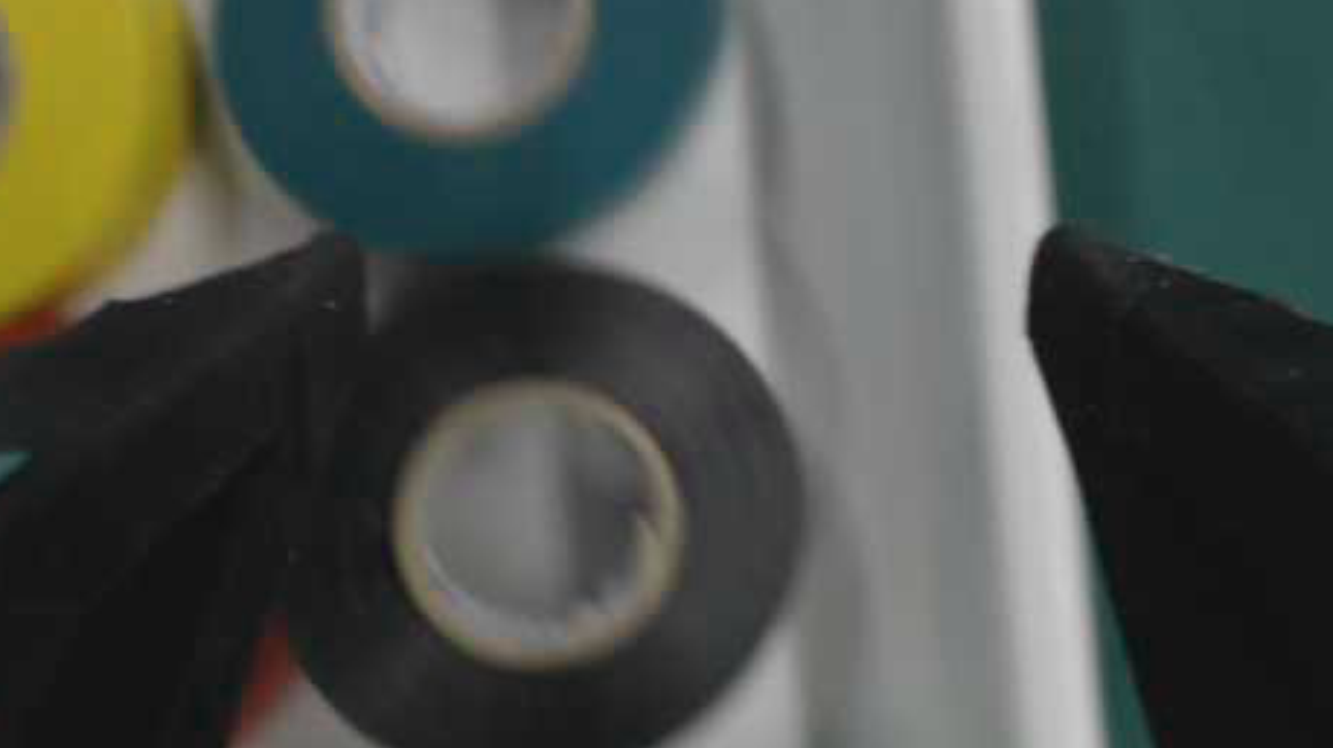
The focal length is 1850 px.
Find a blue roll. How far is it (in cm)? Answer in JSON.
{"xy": [406, 187], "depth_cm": 25.7}
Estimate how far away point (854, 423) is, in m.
0.26
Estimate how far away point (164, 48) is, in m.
0.27
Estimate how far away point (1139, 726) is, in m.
0.26
